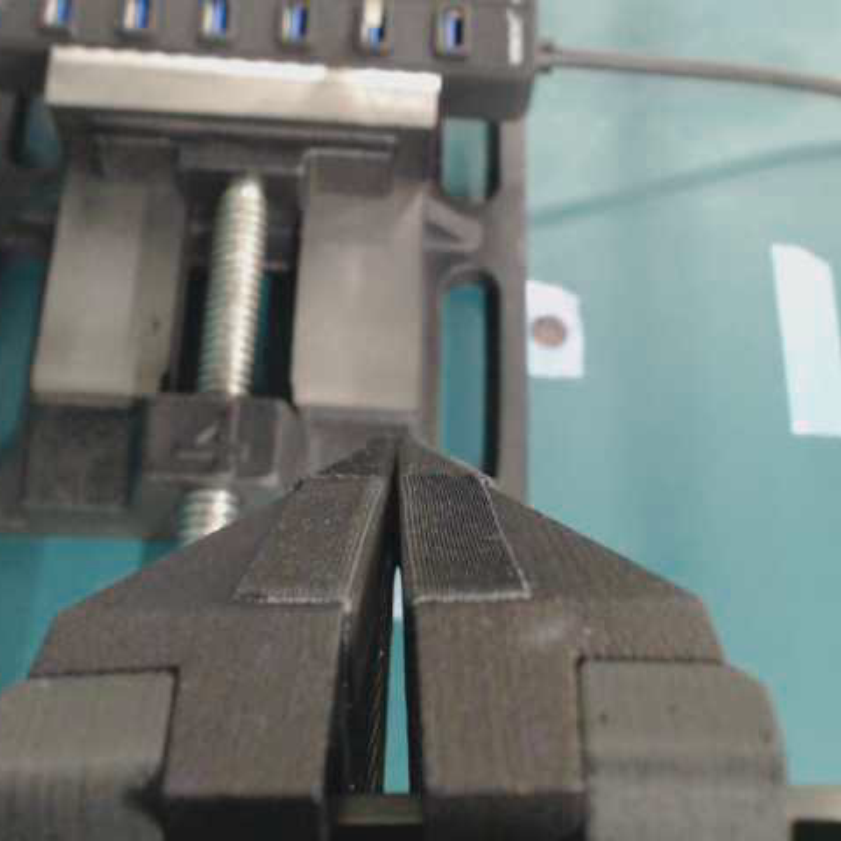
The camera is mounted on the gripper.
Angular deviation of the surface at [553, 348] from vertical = 89 degrees
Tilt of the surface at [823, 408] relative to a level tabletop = 0 degrees
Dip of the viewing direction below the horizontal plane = 68 degrees
